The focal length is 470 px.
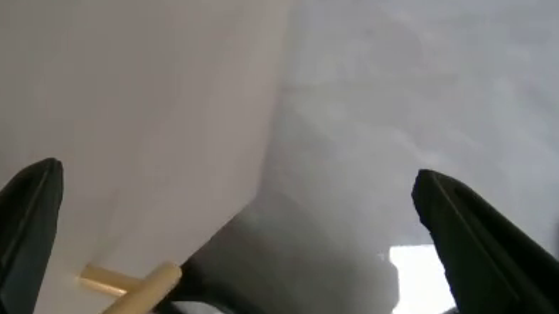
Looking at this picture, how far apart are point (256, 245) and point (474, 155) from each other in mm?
352

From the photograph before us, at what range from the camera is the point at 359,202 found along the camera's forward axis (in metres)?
0.746

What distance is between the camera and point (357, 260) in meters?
0.757

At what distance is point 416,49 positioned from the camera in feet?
2.319

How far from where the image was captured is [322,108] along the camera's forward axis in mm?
733

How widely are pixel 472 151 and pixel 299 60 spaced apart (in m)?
0.281

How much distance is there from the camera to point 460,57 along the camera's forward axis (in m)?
0.702

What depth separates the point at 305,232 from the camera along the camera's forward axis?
761mm

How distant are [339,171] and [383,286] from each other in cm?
19.8

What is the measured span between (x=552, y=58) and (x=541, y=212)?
0.690 ft

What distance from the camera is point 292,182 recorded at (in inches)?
29.65

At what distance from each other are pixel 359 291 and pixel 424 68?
1.164 ft

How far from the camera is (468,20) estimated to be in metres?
0.696

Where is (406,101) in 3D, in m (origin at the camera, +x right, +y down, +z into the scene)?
(0.179, -0.078, 0.714)

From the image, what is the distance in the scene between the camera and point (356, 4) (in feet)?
2.327

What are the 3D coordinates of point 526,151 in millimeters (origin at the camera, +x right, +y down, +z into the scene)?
(339, -6, 704)

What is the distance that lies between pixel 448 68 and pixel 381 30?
107mm

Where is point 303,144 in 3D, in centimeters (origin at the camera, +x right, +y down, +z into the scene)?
(3.5, -1.9, 74.4)
